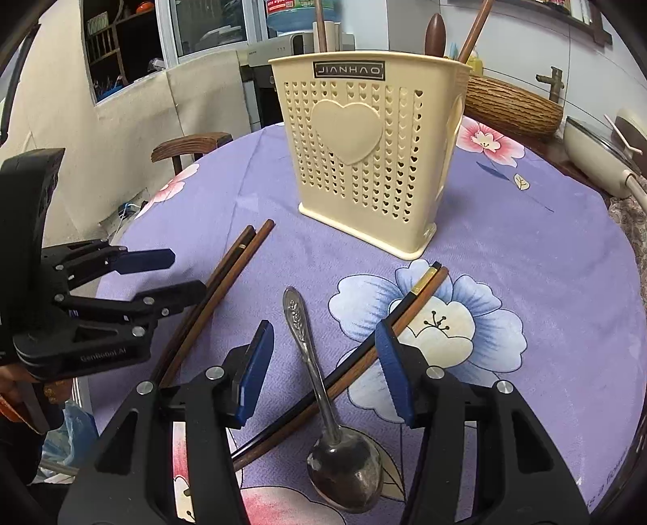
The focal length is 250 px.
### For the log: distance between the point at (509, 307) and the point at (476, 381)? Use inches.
Best guess: 2.8 in.

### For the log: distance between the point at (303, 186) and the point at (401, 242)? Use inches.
Best guess: 4.2 in.

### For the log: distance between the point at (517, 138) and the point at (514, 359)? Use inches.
Best guess: 25.5 in.

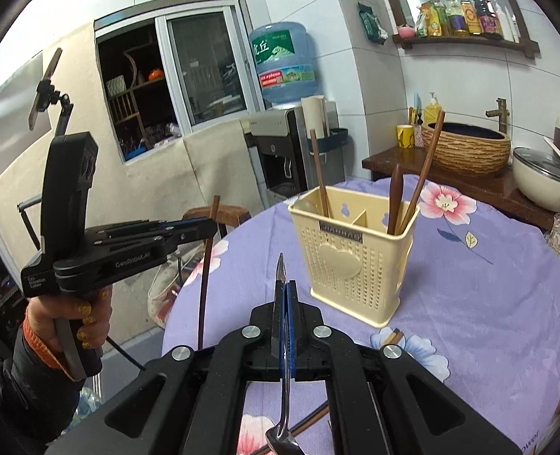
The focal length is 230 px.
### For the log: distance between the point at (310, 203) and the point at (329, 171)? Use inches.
Best guess: 30.7 in.

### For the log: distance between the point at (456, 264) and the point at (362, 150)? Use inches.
Best guess: 29.3 in.

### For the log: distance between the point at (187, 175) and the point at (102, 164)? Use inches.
Best guess: 16.9 in.

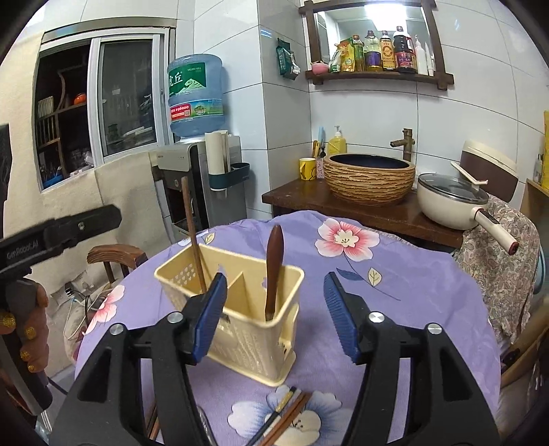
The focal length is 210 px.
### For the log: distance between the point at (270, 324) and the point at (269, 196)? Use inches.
Best guess: 29.8 in.

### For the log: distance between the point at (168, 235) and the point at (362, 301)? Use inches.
Best guess: 46.7 in.

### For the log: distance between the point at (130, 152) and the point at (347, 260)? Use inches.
Best guess: 41.8 in.

